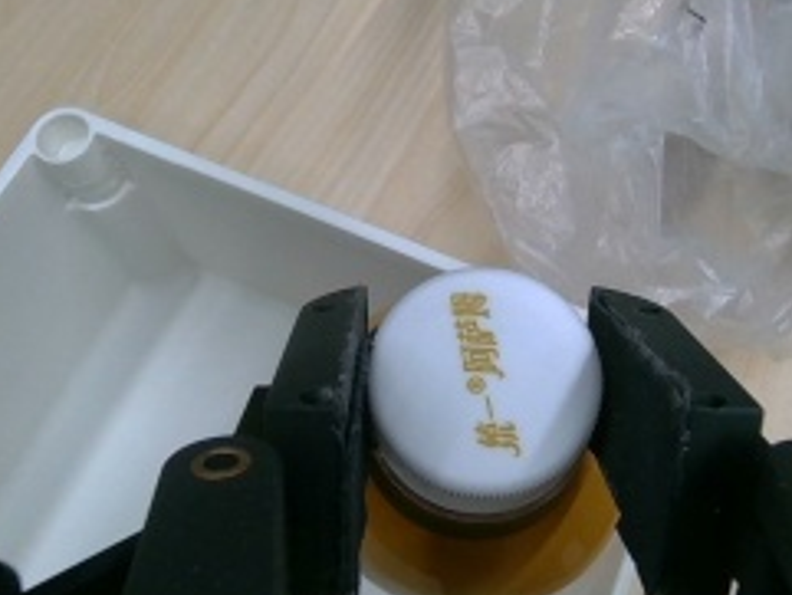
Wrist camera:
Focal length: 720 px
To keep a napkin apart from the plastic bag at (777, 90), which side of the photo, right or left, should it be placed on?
left
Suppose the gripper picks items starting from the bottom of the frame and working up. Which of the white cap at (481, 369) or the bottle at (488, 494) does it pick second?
the white cap
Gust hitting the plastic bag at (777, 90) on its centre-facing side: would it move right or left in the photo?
right
